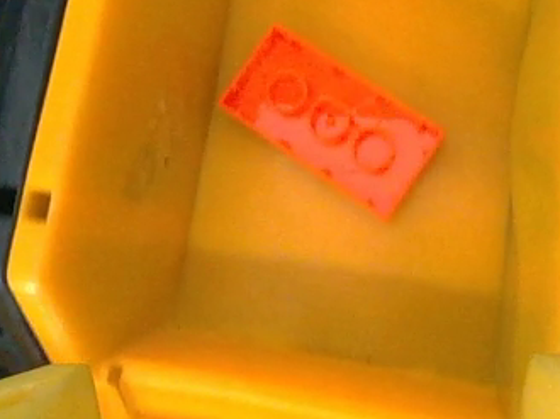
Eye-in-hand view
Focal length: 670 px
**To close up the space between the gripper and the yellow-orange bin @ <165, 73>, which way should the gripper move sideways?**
left

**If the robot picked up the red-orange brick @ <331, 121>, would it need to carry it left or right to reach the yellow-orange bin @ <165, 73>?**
left

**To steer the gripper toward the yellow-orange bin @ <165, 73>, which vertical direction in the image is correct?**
up

